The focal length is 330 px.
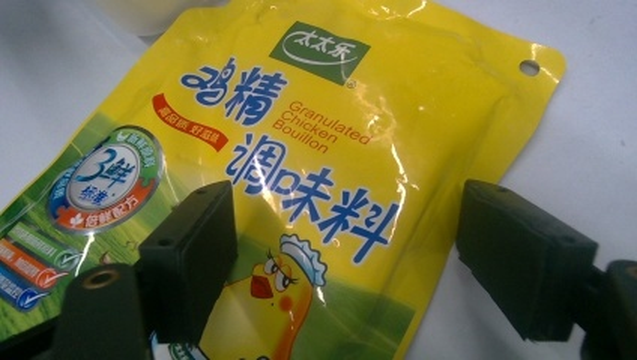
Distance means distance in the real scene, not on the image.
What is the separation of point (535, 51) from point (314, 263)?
0.108 m

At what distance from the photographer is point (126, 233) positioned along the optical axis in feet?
0.336

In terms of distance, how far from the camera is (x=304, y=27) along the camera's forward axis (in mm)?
122

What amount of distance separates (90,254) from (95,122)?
5.7cm

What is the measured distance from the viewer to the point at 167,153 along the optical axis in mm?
115

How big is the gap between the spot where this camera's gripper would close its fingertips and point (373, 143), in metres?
0.024

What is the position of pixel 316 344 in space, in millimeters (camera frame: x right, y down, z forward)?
(0, 41, 82)

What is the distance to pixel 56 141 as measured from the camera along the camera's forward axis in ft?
0.491

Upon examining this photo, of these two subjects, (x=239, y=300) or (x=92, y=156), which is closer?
(x=239, y=300)

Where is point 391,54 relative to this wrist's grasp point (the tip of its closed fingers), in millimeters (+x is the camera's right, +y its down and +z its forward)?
(17, -50, 0)

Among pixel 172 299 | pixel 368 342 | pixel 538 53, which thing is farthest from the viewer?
pixel 538 53

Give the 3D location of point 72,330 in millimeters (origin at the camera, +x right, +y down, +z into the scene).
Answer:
(-35, 22, 47)

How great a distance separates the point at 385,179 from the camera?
0.308 feet

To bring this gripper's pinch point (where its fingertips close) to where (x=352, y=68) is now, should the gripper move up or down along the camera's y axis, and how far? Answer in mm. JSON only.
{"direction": "up", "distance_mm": 45}

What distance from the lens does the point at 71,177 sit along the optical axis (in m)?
0.117

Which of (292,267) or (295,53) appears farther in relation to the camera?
(295,53)

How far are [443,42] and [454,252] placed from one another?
73 millimetres

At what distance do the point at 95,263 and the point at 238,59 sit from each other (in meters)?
0.084

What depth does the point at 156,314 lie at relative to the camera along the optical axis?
61 millimetres

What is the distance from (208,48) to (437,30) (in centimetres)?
8.9

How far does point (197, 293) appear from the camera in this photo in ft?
0.211

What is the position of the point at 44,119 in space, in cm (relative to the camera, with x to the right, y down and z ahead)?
(-13.3, -2.9, 15.7)

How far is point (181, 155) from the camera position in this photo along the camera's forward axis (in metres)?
0.114

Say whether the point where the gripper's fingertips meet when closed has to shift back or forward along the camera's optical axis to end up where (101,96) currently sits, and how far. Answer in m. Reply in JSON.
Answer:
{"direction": "forward", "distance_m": 0.043}

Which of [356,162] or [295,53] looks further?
[295,53]

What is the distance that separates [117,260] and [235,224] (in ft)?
0.128

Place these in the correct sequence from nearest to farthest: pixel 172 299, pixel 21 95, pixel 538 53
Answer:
pixel 172 299
pixel 538 53
pixel 21 95
